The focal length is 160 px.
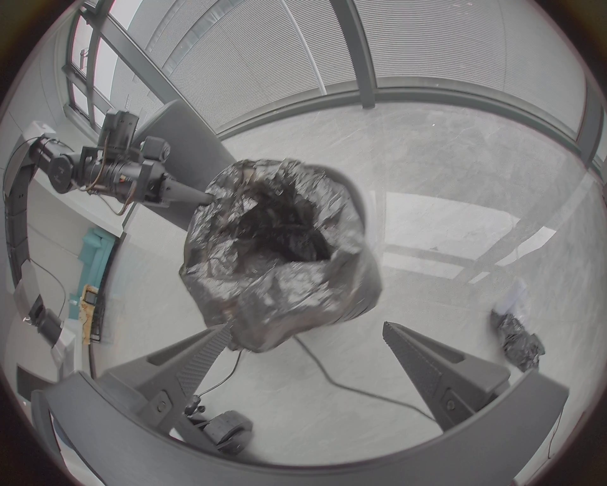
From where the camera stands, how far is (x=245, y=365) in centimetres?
36.2

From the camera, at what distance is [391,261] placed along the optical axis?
34.3 cm

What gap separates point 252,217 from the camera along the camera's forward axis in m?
0.240

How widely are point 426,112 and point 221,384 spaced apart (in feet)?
4.206

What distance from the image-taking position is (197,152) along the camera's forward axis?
352mm

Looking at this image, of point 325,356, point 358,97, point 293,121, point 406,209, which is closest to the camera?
point 325,356

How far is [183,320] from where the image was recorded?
52.2 cm

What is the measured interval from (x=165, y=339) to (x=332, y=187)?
87.9 centimetres

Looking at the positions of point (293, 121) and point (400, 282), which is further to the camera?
point (293, 121)

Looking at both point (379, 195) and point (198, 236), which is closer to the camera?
point (198, 236)

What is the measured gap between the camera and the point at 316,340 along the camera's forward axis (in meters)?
0.333

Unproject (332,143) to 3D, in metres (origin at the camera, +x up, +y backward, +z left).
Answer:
(0.418, -0.613, -0.121)

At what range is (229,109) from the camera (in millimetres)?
1030

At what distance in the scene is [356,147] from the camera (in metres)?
0.544

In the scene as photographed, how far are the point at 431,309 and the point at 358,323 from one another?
158 millimetres

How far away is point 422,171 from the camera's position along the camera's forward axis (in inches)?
15.62

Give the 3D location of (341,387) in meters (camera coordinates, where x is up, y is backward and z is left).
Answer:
(-0.303, -0.267, -0.081)

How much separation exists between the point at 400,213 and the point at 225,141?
1541 mm

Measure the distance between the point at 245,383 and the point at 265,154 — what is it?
96.4 centimetres

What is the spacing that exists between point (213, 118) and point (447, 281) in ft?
6.144

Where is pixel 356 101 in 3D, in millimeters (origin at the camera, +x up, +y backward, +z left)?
(783, -695, -293)

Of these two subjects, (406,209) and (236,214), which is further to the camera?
(406,209)

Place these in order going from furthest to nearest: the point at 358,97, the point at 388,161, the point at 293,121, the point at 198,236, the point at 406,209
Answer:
the point at 293,121
the point at 358,97
the point at 388,161
the point at 406,209
the point at 198,236
